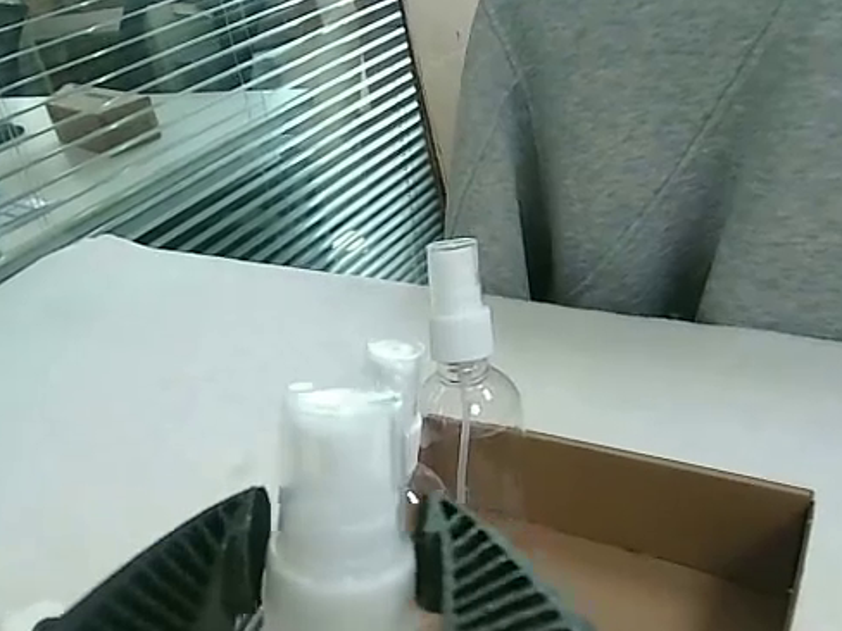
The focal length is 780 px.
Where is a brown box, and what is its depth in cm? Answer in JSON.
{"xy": [95, 118], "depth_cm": 83.2}
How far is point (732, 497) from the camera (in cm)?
28.7
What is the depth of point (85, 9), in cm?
79.2
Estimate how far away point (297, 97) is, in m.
1.064
